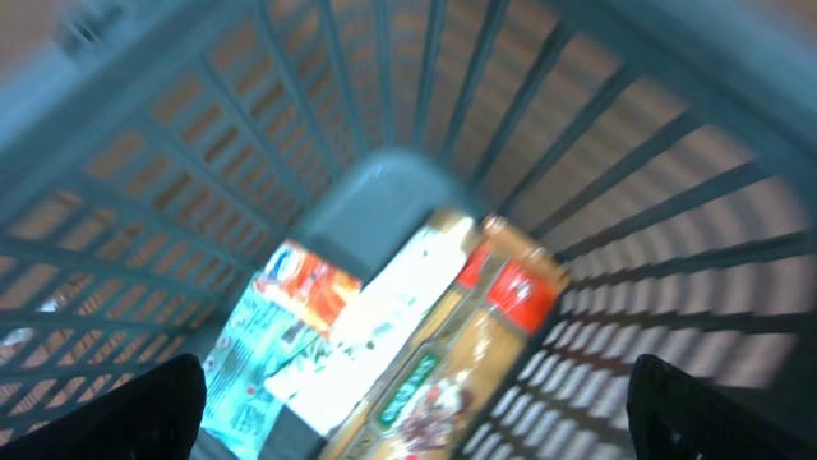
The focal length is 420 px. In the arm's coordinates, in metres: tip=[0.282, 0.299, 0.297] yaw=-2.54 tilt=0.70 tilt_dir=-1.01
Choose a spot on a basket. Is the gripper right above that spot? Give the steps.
Basket: pixel (613, 166)
Where the gripper would land: (396, 346)
Gap right in the picture: about 0.120 m
Gap up in the picture: about 0.104 m
Picture right, in the arm's axes = (cos(yaw), sin(yaw)) = (cos(-2.54), sin(-2.54)) = (-0.824, -0.566)
Picture up, in the arm's axes = (-sin(yaw), cos(yaw)) = (0.566, -0.824)
Move = gap right * picture right + gap up * picture up = 0.120 * (-0.824, -0.566) + 0.104 * (0.566, -0.824) = (-0.040, -0.154) m
Goal = tip + move = (0.282, 0.299) + (-0.040, -0.154) = (0.242, 0.145) m
Distance to move = sqrt((-0.040)^2 + (-0.154)^2) = 0.159 m
Lined up (within 0.02 m)? 0.159 >= 0.02, so no
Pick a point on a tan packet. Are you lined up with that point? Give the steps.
Tan packet: pixel (492, 325)
Where the gripper would land: (396, 346)
Gap right in the picture: about 0.078 m
Gap up in the picture: about 0.018 m
Picture right, in the arm's axes = (cos(yaw), sin(yaw)) = (cos(-2.54), sin(-2.54)) = (-0.824, -0.566)
Picture up, in the arm's axes = (-sin(yaw), cos(yaw)) = (0.566, -0.824)
Move = gap right * picture right + gap up * picture up = 0.078 * (-0.824, -0.566) + 0.018 * (0.566, -0.824) = (-0.054, -0.059) m
Goal = tip + move = (0.282, 0.299) + (-0.054, -0.059) = (0.228, 0.240) m
Distance to move = sqrt((-0.054)^2 + (-0.059)^2) = 0.080 m
Lined up (within 0.02 m)? 0.080 >= 0.02, so no
